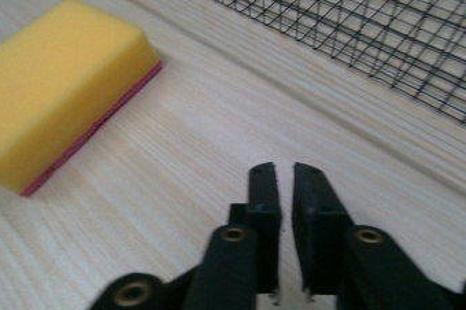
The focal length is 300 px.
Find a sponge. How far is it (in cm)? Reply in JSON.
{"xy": [52, 88], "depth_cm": 14.9}
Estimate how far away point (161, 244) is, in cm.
13.9
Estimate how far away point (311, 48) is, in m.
0.185
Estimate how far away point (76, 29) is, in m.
0.168
